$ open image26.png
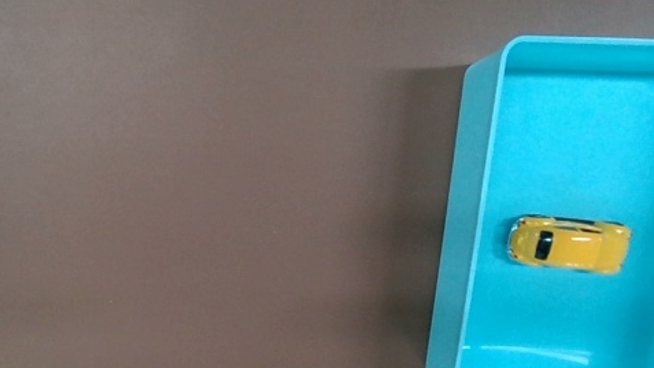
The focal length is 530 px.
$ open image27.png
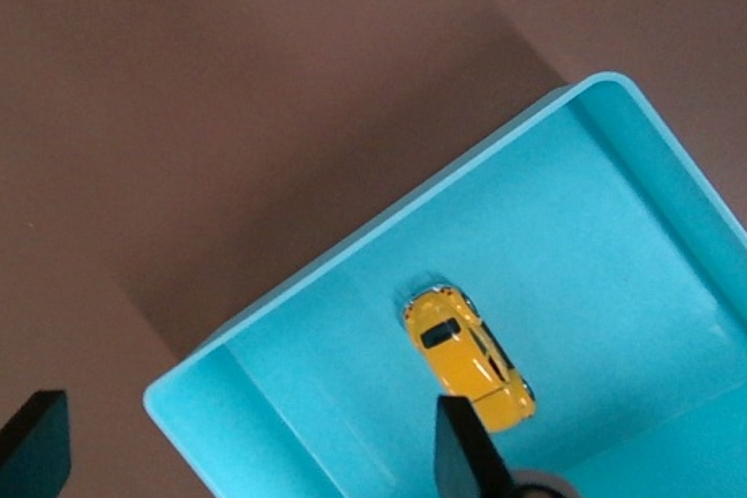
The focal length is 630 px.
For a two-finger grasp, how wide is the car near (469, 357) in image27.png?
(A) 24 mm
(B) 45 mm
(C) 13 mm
(B)
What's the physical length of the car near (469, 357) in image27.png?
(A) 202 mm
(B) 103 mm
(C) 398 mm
(B)
